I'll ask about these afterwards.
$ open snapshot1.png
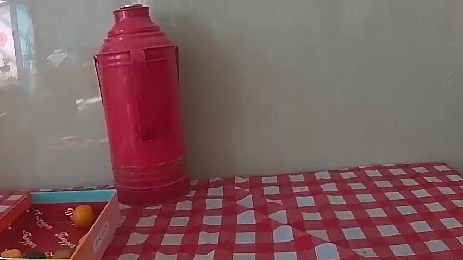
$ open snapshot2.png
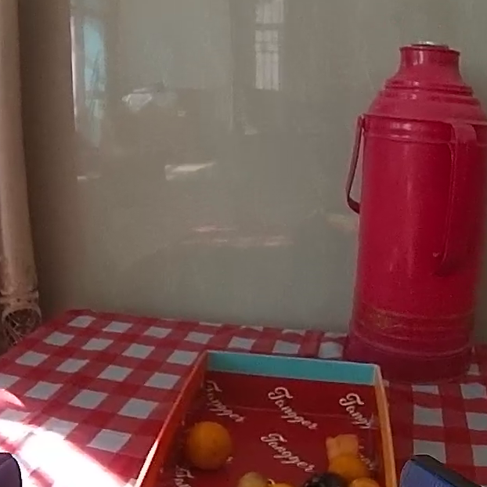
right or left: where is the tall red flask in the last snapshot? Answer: Right
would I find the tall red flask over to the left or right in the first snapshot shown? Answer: Left
